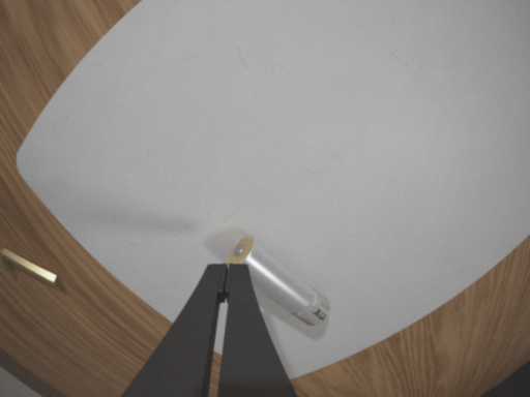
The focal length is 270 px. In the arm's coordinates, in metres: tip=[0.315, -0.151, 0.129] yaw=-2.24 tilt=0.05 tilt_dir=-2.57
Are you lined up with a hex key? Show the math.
Hex key: at (26, 265)
Spot straight below the gripper: (231, 231)
Offset right in the image ≈ -0.160 m
Offset up in the image ≈ -0.026 m
Image right, in the arm's axes = (cos(yaw), sin(yaw)) = (cos(-2.24), sin(-2.24)) = (-0.620, -0.784)
Image up, in the arm's axes = (-sin(yaw), cos(yaw)) = (0.784, -0.620)
Move = offset right × image right + offset up × image up = -0.160 × (-0.620, -0.784) + (-0.026) × (0.784, -0.620) = (0.079, 0.142) m
Goal = tip + move = (0.315, -0.151) + (0.079, 0.142) = (0.394, -0.009) m
Distance to move = √(0.079² + 0.142²) = 0.162 m
Lined up (within 0.02 m)? 0.162 ≥ 0.02, so no
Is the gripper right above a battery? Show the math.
Battery: at (280, 281)
Spot straight below the gripper: (231, 231)
Offset right in the image ≈ 0.024 m
Offset up in the image ≈ -0.021 m
Image right, in the arm's axes = (cos(yaw), sin(yaw)) = (cos(-2.24), sin(-2.24)) = (-0.620, -0.784)
Image up, in the arm's axes = (-sin(yaw), cos(yaw)) = (0.784, -0.620)
Move = offset right × image right + offset up × image up = 0.024 × (-0.620, -0.784) + (-0.021) × (0.784, -0.620) = (-0.031, -0.006) m
Goal = tip + move = (0.315, -0.151) + (-0.031, -0.006) = (0.284, -0.157) m
Distance to move = √((-0.031)² + (-0.006)²) = 0.032 m
Lined up (within 0.02 m)? 0.032 ≥ 0.02, so no
